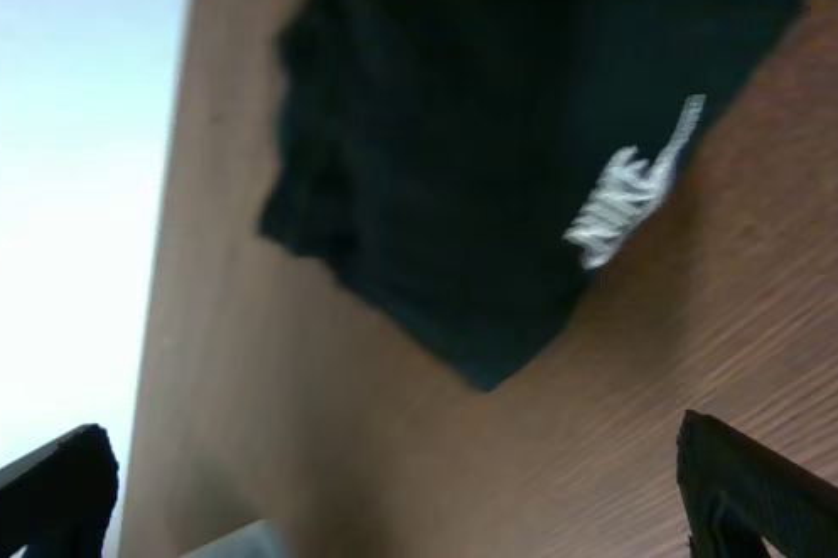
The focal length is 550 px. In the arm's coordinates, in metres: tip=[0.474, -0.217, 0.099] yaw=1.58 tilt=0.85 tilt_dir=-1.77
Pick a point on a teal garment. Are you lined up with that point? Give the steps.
Teal garment: pixel (489, 66)
Where the gripper would land if it went straight down: (637, 308)
Offset right in the picture ~ -0.030 m
Offset up in the picture ~ 0.067 m
Picture right, in the arm's axes = (cos(yaw), sin(yaw)) = (cos(1.58), sin(1.58)) = (-0.009, 1.000)
Picture up, in the arm's axes = (-sin(yaw), cos(yaw)) = (-1.000, -0.009)
Move = offset right * picture right + offset up * picture up = -0.030 * (-0.009, 1.000) + 0.067 * (-1.000, -0.009) = (-0.067, -0.031) m
Target = tip + move = (0.474, -0.217) + (-0.067, -0.031) = (0.407, -0.248) m
Distance to move = sqrt((-0.067)**2 + (-0.031)**2) = 0.074 m
Lined up (within 0.02 m)? 0.074 >= 0.02, so no
